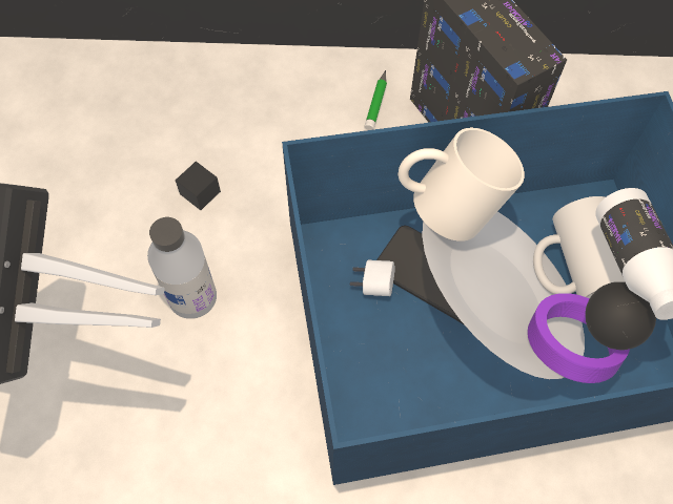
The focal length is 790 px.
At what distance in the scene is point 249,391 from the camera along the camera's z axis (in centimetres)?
83.4

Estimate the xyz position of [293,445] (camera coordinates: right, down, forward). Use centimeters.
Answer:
(-4.3, 19.8, 80.9)

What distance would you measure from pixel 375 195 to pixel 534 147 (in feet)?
0.597

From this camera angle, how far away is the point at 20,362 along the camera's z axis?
62.0cm

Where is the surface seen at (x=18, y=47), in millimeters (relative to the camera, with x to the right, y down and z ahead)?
(-405, -261, 1030)

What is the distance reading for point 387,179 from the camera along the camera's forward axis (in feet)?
2.811

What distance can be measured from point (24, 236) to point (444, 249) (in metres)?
0.393

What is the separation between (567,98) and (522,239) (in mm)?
231

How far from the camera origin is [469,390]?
83.2 cm

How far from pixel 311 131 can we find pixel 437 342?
1.016ft

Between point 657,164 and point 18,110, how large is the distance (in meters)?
0.753

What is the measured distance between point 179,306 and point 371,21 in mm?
527

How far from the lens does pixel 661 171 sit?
828 mm

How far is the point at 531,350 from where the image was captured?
0.784 meters

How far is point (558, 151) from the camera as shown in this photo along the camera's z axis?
86.5 cm

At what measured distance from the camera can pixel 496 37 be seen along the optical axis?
785 millimetres

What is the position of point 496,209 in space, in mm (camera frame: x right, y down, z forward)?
(156, -41, 764)

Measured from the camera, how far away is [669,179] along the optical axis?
81.5 cm
